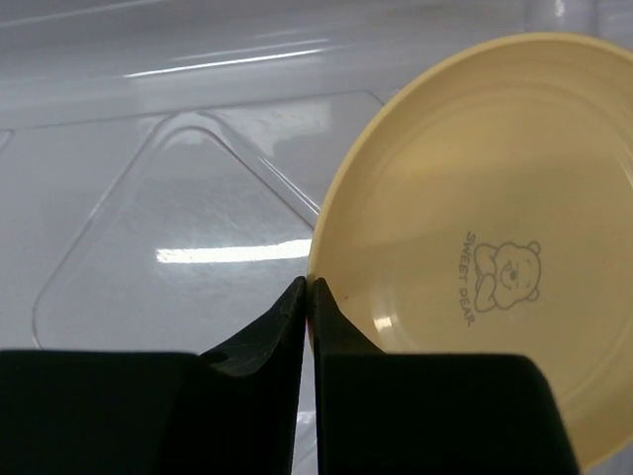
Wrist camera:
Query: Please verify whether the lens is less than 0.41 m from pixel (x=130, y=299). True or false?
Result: True.
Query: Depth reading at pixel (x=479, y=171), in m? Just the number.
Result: 0.174
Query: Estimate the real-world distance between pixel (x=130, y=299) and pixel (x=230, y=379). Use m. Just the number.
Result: 0.230
